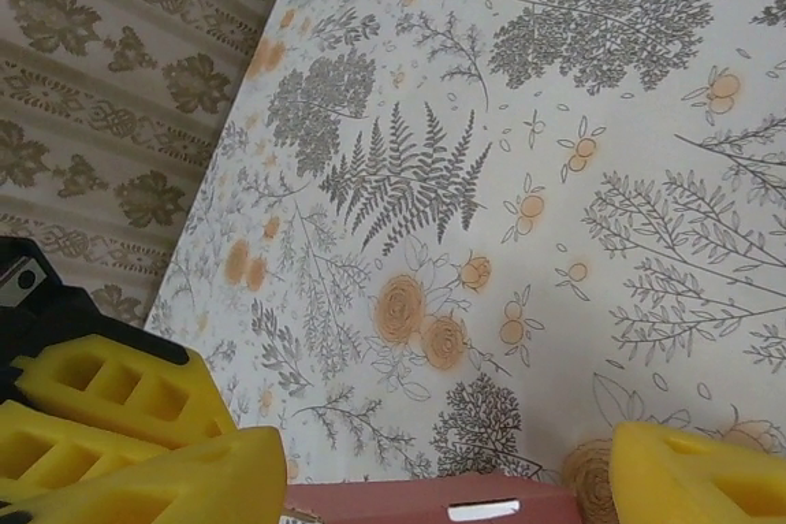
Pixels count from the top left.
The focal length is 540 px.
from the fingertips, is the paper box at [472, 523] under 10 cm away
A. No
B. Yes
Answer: B.
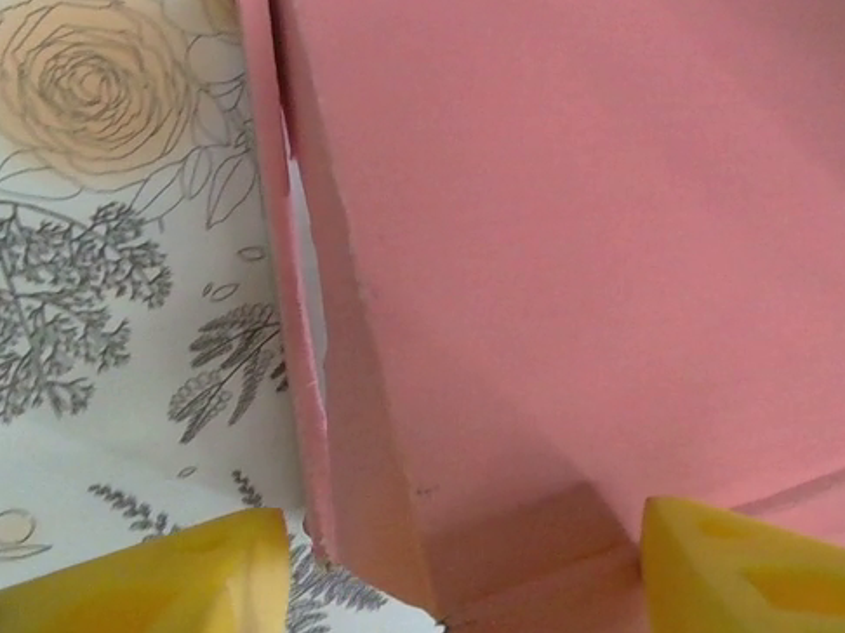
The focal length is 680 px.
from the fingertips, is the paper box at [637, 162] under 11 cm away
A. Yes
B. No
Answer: A.
